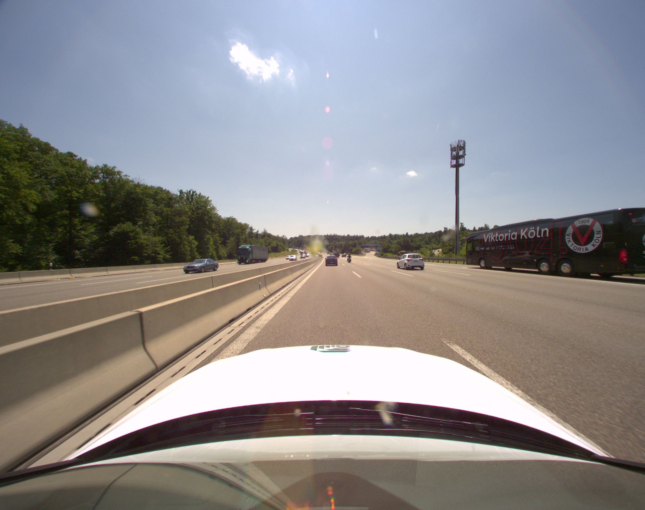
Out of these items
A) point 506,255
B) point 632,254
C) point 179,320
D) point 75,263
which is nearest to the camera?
point 179,320

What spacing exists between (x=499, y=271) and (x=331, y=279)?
13.4m

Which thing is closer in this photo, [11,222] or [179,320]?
[179,320]

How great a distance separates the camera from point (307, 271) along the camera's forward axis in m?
23.8

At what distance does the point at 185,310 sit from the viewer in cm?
414

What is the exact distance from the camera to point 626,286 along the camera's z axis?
33.0ft

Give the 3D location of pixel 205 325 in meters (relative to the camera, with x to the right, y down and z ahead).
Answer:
(-2.34, 1.37, 4.64)

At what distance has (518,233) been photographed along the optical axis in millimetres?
17400

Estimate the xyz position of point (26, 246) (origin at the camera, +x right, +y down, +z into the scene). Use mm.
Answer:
(-47888, -1112, 38516)

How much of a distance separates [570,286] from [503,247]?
9.18m

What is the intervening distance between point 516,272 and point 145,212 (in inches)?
2920

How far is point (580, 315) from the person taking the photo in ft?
19.0

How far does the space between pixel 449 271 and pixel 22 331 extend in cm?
2233

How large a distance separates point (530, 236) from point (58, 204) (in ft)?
226

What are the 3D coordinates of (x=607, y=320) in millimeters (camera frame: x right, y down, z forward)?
(6139, 1438, 5280)

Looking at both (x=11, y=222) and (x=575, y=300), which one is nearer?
(x=575, y=300)

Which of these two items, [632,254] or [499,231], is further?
[499,231]

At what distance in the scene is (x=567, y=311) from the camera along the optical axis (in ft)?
20.1

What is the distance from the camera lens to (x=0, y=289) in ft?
52.1

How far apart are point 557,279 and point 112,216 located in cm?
7754

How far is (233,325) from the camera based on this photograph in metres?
5.53

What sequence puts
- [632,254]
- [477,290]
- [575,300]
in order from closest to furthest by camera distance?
[575,300], [477,290], [632,254]

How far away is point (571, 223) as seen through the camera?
13.7 m
